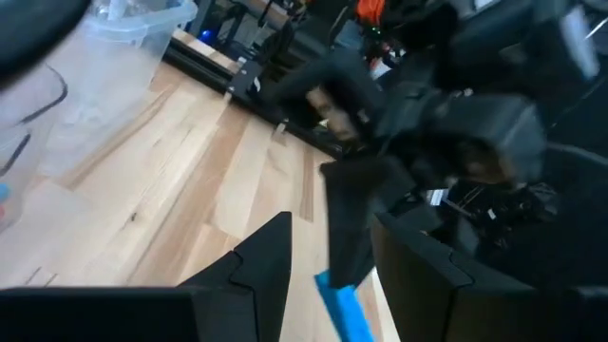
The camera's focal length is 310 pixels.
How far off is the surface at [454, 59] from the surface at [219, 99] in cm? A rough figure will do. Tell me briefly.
40 cm

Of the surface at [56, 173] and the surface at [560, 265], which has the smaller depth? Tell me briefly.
The nearer one is the surface at [56, 173].

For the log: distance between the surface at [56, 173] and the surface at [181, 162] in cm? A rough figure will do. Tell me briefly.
Straight line: 12 cm.

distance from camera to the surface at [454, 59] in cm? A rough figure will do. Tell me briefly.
Depth: 19 cm.

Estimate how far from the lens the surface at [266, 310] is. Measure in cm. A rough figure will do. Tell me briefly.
Depth: 7 cm.

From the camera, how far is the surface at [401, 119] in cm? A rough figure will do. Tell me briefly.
The surface at [401, 119] sits about 18 cm away.

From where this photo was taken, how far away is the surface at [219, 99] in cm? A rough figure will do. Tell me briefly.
Roughly 51 cm.

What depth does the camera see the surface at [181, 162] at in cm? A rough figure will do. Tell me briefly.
Around 35 cm.

